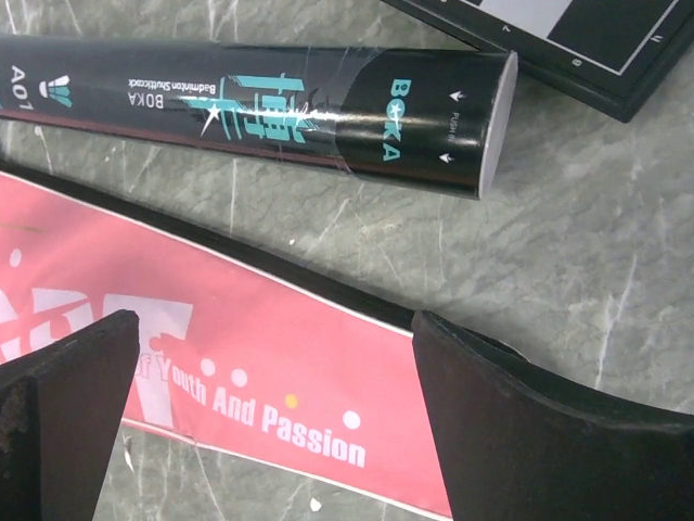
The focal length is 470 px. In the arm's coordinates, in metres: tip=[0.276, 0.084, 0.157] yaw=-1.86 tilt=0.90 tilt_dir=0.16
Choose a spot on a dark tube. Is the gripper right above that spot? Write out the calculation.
Dark tube: pixel (385, 114)
Going straight down, the gripper lands at: (403, 270)
Error right in the image ≈ 0.009 m (as if seen from straight overhead; perspective puts the point's pixel left of the landing spot)
Error up in the image ≈ 0.077 m
Image right, in the arm's axes = (cos(yaw), sin(yaw)) = (cos(-1.86), sin(-1.86)) = (-0.285, -0.958)
Image up, in the arm's axes = (-sin(yaw), cos(yaw)) = (0.958, -0.285)
Move = error right × image right + error up × image up = 0.009 × (-0.285, -0.958) + 0.077 × (0.958, -0.285) = (0.071, -0.031) m
Goal = tip + move = (0.276, 0.084) + (0.071, -0.031) = (0.347, 0.053) m
Length of the move = √(0.071² + (-0.031)²) = 0.077 m
Lined up (within 0.02 m)? 0.077 ≥ 0.02, so no
